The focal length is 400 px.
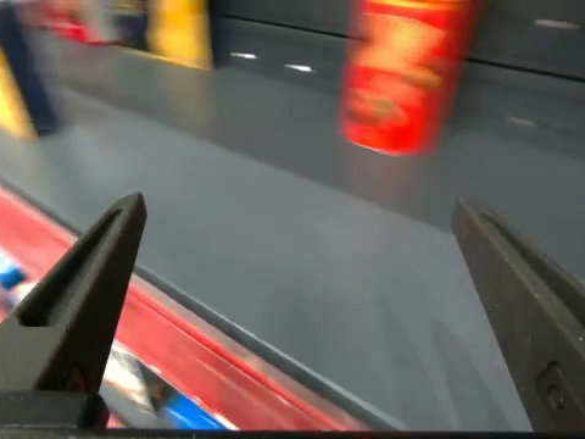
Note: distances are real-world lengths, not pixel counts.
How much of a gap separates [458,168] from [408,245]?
0.110 meters

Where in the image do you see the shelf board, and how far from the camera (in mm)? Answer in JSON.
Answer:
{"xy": [249, 209], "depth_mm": 284}

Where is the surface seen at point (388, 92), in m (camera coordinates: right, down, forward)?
(0.079, -0.105, 0.332)

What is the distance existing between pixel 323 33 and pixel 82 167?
0.277 metres

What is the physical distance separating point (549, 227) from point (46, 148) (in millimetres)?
401

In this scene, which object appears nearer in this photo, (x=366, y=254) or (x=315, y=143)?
(x=366, y=254)

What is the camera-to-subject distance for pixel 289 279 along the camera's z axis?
236mm

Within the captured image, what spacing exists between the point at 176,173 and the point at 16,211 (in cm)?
12.0

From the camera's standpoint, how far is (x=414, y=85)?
12.92 inches

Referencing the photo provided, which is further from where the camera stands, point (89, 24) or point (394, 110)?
point (89, 24)

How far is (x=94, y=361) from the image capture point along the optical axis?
8.4cm

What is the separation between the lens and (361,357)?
20.1cm

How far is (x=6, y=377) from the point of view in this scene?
0.063m

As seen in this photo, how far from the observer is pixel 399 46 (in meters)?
0.309

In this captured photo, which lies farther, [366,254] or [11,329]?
[366,254]

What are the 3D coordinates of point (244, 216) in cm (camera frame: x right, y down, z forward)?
(-3.4, -0.2, 27.8)

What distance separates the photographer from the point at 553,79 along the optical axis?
0.357 metres

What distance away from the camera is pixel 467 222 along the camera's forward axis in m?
0.117
